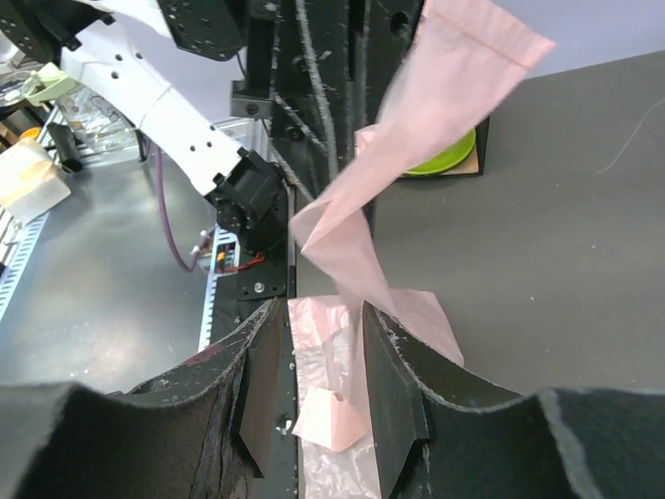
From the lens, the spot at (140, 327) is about 55.8 centimetres away.
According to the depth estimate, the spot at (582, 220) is 51.6 centimetres from the camera.
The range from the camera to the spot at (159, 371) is 51.4 centimetres.
